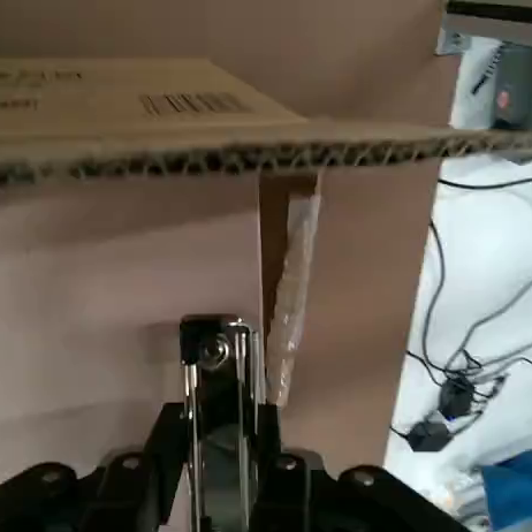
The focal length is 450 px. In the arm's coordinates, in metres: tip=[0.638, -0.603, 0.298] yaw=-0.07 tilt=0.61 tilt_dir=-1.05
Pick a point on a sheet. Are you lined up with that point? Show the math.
Sheet: at (50, 312)
Going straight down, the gripper lands at: (222, 427)
Error right in the image ≈ -0.049 m
Error up in the image ≈ 0.031 m
Image right, in the arm's axes = (cos(yaw), sin(yaw)) = (cos(-0.07), sin(-0.07)) = (0.998, -0.070)
Image up, in the arm's axes = (-sin(yaw), cos(yaw)) = (0.070, 0.998)
Move = error right * image right + error up * image up = -0.049 * (0.998, -0.070) + 0.031 * (0.070, 0.998) = (-0.047, 0.034) m
Goal = tip + move = (0.638, -0.603) + (-0.047, 0.034) = (0.591, -0.569) m
Length of the move = sqrt((-0.047)^2 + 0.034^2) = 0.058 m
Lined up (within 0.02 m)? 0.058 >= 0.02, so no
